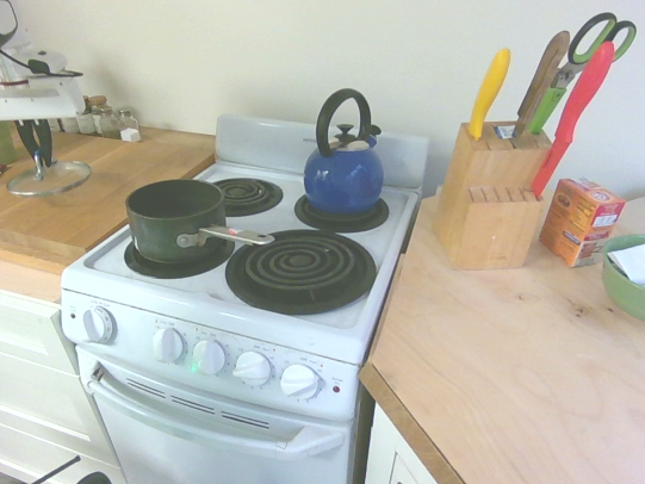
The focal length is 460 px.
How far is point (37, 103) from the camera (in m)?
0.818
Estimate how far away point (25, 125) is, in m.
0.846
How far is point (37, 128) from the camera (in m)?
0.850
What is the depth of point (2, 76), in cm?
76.6
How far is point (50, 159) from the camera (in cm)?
89.7
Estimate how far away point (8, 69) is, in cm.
76.2
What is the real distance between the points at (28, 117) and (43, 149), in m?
0.064
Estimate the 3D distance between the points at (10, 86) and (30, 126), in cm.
8.5
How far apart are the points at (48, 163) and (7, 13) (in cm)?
27.3
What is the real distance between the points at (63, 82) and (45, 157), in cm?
16.1
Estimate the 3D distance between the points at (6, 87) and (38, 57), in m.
0.088
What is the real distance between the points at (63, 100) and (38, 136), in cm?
9.4
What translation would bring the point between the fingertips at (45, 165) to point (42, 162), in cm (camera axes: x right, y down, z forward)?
-0.1, -0.2, -1.0
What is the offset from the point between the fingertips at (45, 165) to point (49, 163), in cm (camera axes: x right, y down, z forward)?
1.2, 0.0, -0.9
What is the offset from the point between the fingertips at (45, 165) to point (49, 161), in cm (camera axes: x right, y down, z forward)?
1.2, -0.5, -1.0
